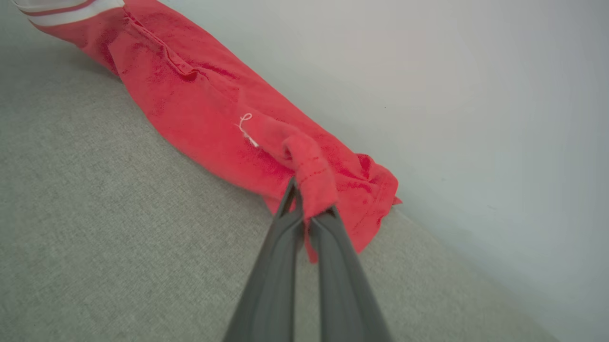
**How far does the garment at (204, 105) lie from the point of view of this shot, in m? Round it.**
0.22

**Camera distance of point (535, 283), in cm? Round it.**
34

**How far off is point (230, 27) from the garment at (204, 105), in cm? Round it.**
32

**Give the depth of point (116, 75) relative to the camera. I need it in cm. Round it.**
26

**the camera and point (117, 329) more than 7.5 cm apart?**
yep

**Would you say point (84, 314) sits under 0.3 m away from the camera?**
yep

